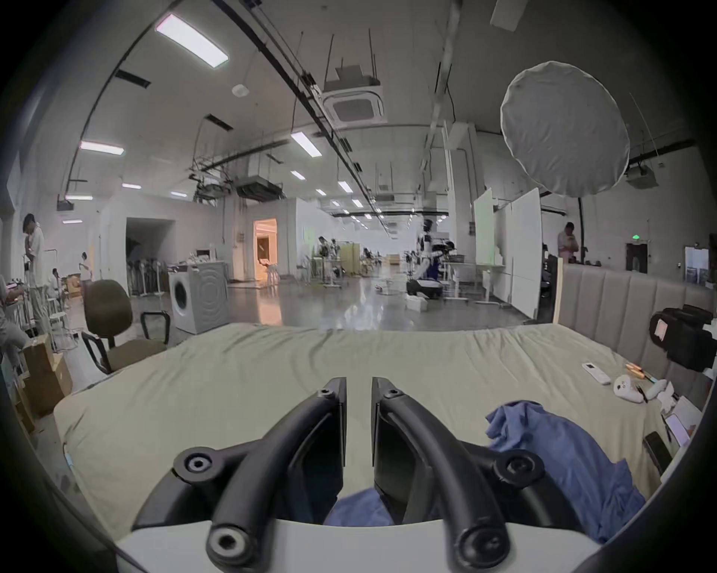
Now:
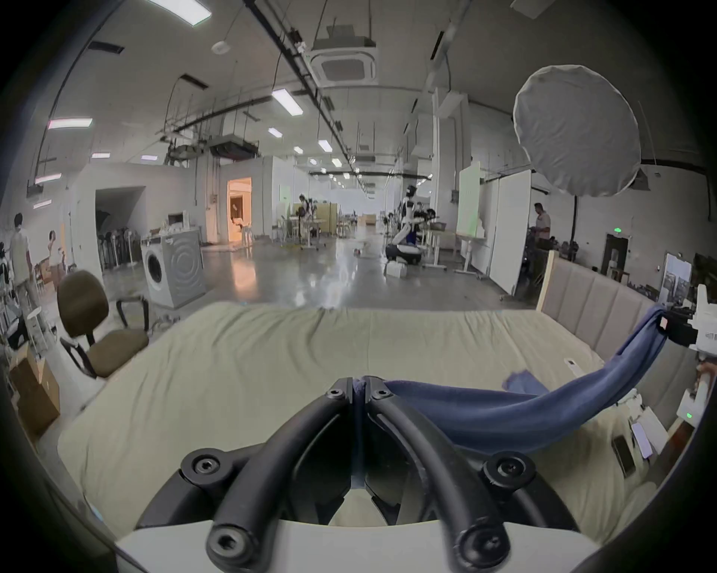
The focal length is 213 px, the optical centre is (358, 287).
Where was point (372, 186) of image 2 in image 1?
[394, 226]
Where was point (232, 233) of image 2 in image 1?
[259, 272]
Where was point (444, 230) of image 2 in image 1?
[463, 262]
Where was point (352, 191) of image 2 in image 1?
[375, 232]
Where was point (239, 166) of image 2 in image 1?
[265, 207]
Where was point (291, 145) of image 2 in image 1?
[313, 187]
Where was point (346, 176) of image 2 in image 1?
[368, 216]
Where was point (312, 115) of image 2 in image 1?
[331, 157]
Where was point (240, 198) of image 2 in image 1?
[266, 239]
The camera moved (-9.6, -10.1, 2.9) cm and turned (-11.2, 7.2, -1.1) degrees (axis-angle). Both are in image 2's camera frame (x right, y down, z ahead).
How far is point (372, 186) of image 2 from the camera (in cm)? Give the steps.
Match in image 1: (394, 226)
Lens distortion: too large to triangulate
Depth by eye ≈ 674.7 cm
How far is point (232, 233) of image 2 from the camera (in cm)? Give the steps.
Match in image 1: (259, 272)
Lens distortion: too large to triangulate
Depth by eye ≈ 644.9 cm
